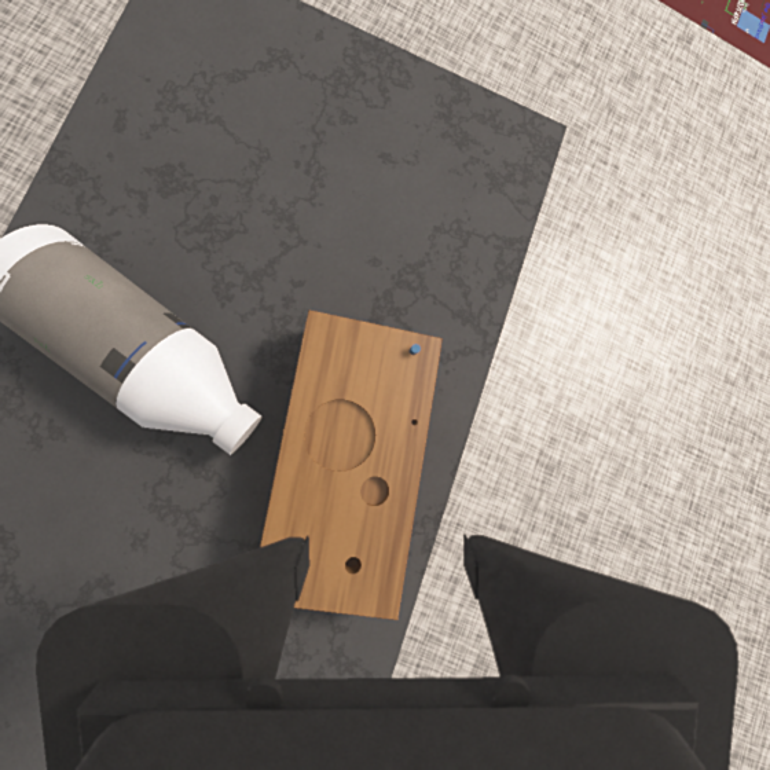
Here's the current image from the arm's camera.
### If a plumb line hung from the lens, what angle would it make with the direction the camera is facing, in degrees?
~11 deg.

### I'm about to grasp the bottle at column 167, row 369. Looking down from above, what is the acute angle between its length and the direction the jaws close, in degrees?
~38 deg.

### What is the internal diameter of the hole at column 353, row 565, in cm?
~1 centimeter.

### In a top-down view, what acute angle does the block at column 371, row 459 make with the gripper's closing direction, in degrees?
~79 deg.

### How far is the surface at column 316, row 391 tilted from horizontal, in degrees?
~0 deg.

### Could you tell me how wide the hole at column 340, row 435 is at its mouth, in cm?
~4 centimeters.

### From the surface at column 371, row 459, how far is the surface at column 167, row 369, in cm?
~13 centimeters.

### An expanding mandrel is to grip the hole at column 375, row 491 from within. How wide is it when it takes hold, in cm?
~2 centimeters.

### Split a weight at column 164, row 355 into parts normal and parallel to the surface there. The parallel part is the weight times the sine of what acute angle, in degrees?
~19 deg.

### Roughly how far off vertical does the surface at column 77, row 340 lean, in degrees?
~70 deg.

